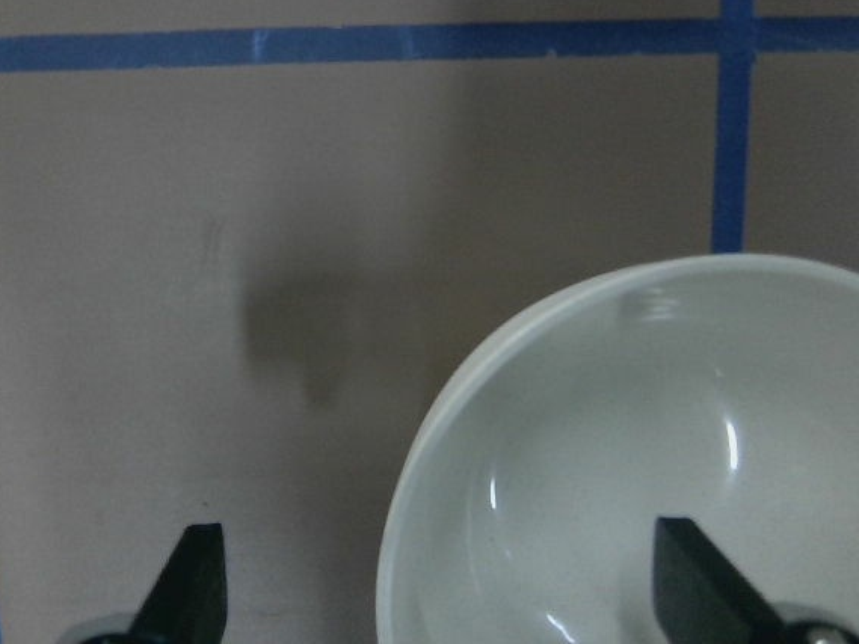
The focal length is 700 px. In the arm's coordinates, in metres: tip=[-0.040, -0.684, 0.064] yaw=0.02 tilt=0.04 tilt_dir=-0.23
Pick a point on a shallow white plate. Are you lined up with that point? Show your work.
Shallow white plate: at (683, 386)
Going straight down, the gripper lands at: (413, 448)
Error right in the image ≈ 0.082 m
Error up in the image ≈ 0.017 m
Image right, in the arm's axes = (cos(yaw), sin(yaw)) = (cos(0.02), sin(0.02)) = (1.000, 0.020)
Image up, in the arm's axes = (-sin(yaw), cos(yaw)) = (-0.020, 1.000)
Move = error right × image right + error up × image up = 0.082 × (1.000, 0.020) + 0.017 × (-0.020, 1.000) = (0.082, 0.019) m
Goal = tip + move = (-0.040, -0.684) + (0.082, 0.019) = (0.042, -0.665) m
Distance to move = √(0.082² + 0.019²) = 0.084 m
Lined up (within 0.02 m)? 0.084 ≥ 0.02, so no
